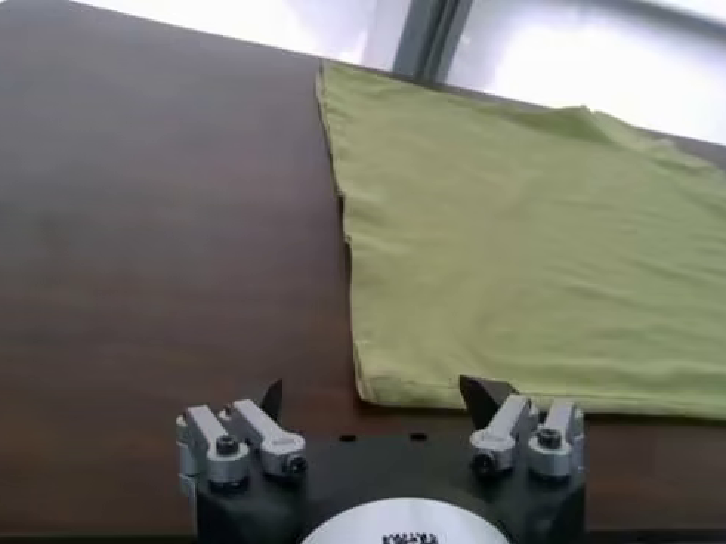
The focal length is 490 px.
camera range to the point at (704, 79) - 890 mm
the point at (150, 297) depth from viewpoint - 273 mm
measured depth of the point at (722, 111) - 931 mm
